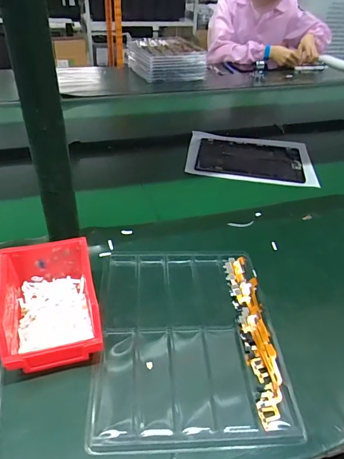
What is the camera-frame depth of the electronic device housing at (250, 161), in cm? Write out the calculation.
Opposite edges: (197, 154), (302, 166)
True span parallel to the image plane ≈ 24.5 cm
Span in the image = sqrt((302 - 197)^2 + (166 - 154)^2) = 106 px
Focal length ≈ 360 px
Distance = focal length * true span / span in the image = 360 * 24.5 / 106 = 83.2 cm
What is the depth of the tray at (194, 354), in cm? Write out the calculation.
Opposite edges: (85, 428), (305, 428)
True span parallel to the image plane ≈ 27.4 cm
Span in the image = 305 - 85 = 220 px
Distance = focal length * true span / span in the image = 360 * 27.4 / 220 = 44.8 cm
